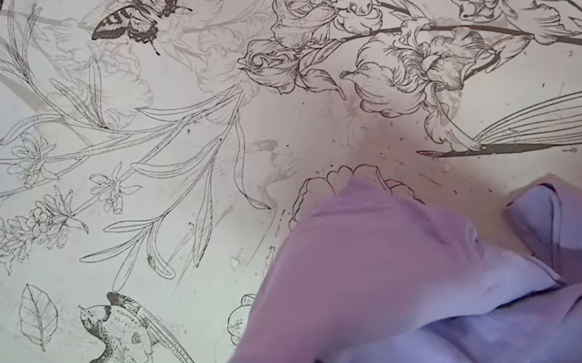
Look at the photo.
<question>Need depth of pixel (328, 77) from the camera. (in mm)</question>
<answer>Approximately 374 millimeters.</answer>
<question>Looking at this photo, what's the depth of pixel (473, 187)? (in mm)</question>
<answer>I'd say 353 millimeters.</answer>
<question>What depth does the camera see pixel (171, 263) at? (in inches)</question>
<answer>I'd estimate 15.2 inches.</answer>
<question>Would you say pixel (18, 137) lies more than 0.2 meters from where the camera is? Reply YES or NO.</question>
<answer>YES</answer>
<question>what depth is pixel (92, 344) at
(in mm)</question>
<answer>It's roughly 390 millimeters from the lens.</answer>
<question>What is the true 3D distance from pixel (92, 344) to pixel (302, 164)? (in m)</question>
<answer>My estimate is 0.210 meters.</answer>
